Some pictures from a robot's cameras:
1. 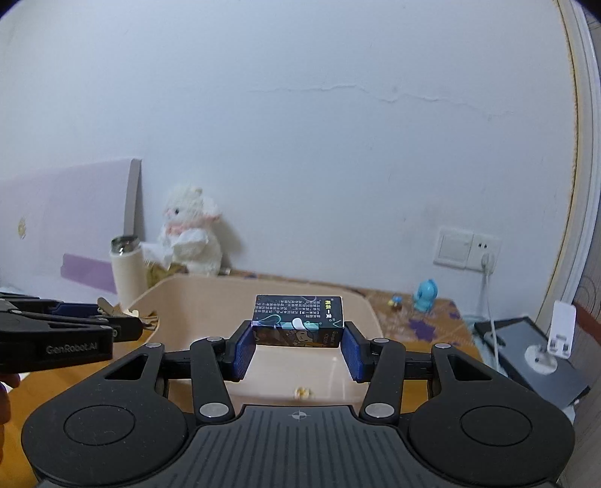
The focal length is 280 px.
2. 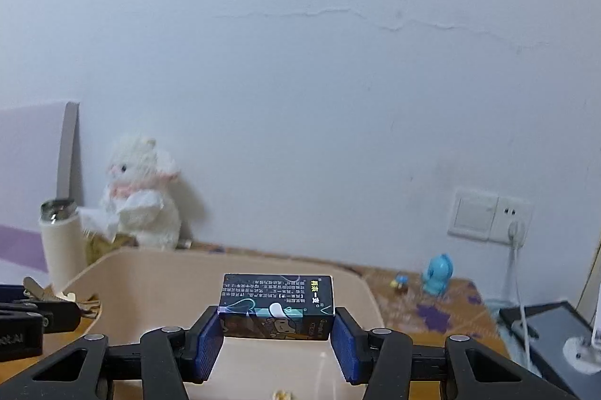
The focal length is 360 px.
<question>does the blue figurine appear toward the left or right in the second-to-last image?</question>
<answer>Right.</answer>
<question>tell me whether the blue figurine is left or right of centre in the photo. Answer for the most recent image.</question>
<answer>Right.</answer>
